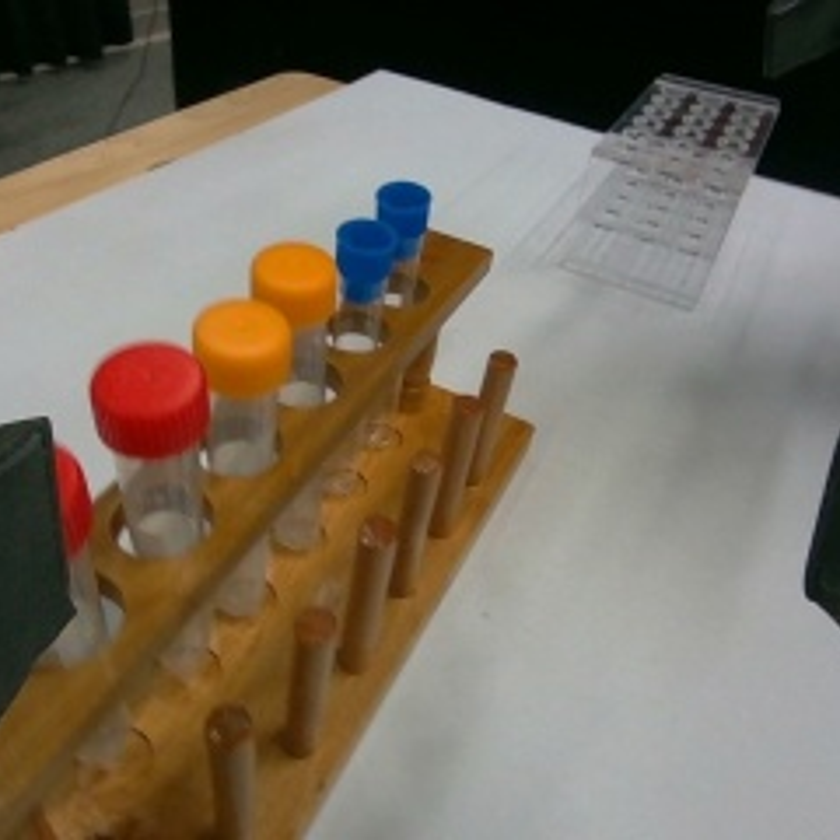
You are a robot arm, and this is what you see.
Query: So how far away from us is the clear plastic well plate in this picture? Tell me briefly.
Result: Approximately 17.7 inches.
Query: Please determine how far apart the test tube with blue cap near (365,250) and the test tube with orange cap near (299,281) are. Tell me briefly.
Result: ~1.3 inches
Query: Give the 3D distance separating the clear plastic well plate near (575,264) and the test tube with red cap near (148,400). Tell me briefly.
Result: 14.4 inches
